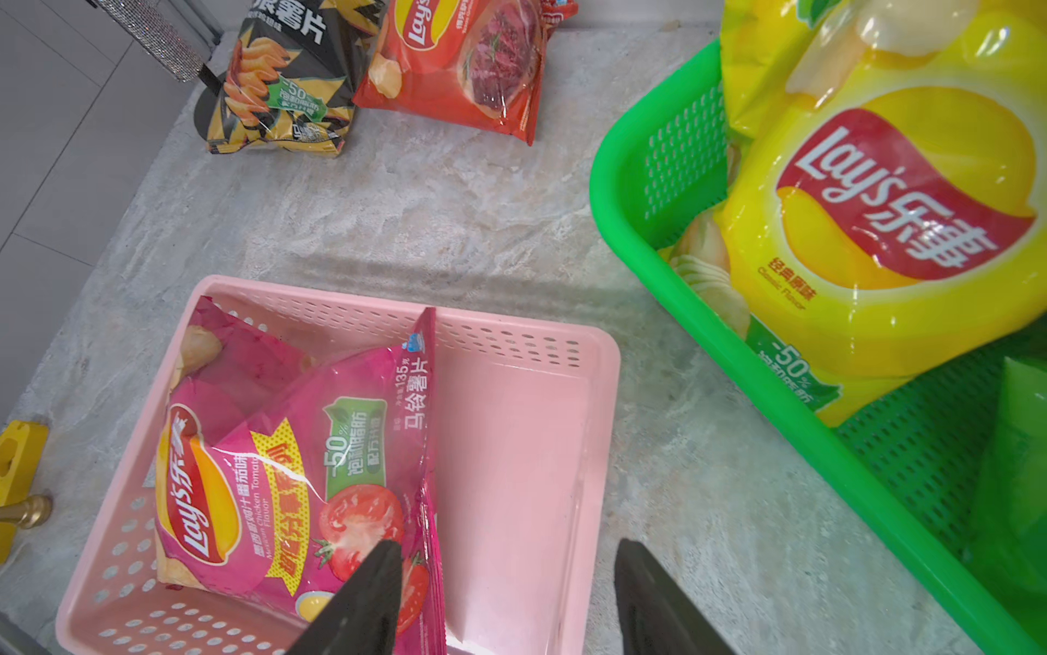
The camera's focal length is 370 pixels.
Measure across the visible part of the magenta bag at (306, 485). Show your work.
Actual span: about 18.3 cm
Opposite edges: (157, 490), (433, 481)
Apparent span = sqrt((433 - 157)^2 + (490 - 481)^2) = 276 px
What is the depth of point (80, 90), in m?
0.48
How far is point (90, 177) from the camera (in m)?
0.51
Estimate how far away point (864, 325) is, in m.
0.18
